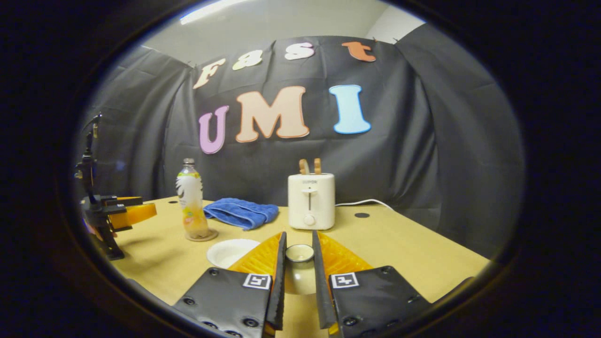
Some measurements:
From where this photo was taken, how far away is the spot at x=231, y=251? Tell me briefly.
Its depth is about 19.2 centimeters.
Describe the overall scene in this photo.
A gripper with orange-yellow fingers and black-and-white square markers reaches over a tan tabletop. A small white appliance with bread sticking out of the top, a bottle, a blue cloth and a white dish are on the table. Behind them hangs a dark backdrop decorated with large colourful letters.
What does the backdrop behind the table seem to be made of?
Dark fabric
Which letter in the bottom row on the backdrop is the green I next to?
The M, but the I is blue
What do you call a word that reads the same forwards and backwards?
A palindrome
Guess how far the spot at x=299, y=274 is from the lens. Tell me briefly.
Looks like 9.5 centimeters.
